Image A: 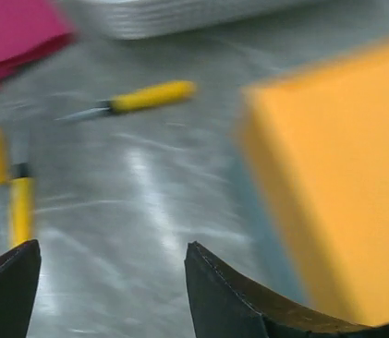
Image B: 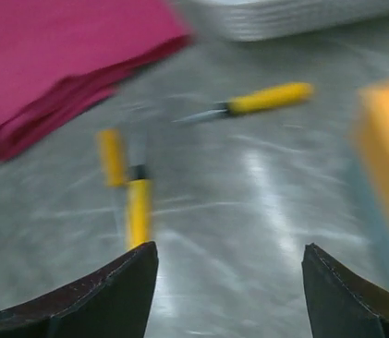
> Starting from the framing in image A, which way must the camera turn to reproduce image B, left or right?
left
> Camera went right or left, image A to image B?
left
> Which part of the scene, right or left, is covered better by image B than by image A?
left
